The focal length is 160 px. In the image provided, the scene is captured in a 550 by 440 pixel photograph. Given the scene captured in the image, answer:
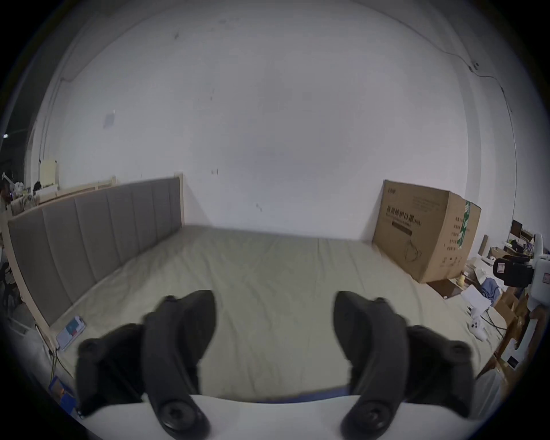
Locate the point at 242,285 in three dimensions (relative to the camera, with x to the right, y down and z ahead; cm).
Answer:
(-12.2, 24.5, 57.3)

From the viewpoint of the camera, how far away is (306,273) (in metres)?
0.69

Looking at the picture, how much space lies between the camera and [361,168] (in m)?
1.04

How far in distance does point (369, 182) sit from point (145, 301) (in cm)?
143.6

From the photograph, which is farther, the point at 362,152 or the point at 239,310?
the point at 362,152

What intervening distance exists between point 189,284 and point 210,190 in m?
0.75

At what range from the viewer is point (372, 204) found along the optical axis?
3.661ft

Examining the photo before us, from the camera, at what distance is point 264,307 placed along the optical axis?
1.566 ft

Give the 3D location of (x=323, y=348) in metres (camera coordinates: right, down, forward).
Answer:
(0.127, 0.340, 0.334)

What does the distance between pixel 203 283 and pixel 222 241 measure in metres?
0.39

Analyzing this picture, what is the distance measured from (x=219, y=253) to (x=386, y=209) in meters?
1.16

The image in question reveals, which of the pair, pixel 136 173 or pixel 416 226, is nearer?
pixel 416 226

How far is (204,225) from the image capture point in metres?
1.17

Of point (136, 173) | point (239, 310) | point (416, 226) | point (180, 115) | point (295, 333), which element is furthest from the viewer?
point (136, 173)

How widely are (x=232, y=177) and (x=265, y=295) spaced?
0.82 metres

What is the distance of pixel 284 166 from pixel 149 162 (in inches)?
43.46

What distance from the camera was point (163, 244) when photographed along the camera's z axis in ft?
2.57

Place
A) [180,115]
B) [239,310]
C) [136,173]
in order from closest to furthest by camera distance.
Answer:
[239,310]
[180,115]
[136,173]

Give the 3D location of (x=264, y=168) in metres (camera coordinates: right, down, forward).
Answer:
(-0.073, -0.351, 1.060)

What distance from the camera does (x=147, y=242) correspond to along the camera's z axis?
2.328ft

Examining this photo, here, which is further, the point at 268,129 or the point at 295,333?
the point at 268,129

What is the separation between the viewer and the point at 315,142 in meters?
1.00

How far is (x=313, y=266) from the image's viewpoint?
755 millimetres
